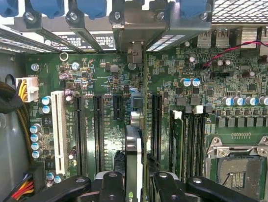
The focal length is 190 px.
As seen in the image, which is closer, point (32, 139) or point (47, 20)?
point (47, 20)

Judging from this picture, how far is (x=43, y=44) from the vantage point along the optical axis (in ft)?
0.48

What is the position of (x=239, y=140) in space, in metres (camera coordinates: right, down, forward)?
(0.117, 0.044, 0.220)

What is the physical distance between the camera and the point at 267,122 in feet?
0.70

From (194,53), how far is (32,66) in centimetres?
16.6

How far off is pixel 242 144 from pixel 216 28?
13.0cm

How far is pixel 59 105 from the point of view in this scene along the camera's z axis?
0.19 meters

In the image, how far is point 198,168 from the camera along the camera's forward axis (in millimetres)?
219

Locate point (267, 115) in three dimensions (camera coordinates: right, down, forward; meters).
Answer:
(0.147, 0.015, 0.218)

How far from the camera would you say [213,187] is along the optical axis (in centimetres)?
9.4

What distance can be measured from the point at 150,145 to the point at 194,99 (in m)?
0.07

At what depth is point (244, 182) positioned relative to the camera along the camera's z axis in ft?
0.74

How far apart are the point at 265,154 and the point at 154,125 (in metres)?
0.13

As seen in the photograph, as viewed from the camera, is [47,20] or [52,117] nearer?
[47,20]

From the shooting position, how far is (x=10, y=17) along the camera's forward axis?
87 mm

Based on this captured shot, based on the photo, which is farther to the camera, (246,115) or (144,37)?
(246,115)

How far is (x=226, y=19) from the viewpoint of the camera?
158 millimetres

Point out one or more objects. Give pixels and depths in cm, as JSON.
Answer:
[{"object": "green motherboard", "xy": [100, 78], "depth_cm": 20.0}]
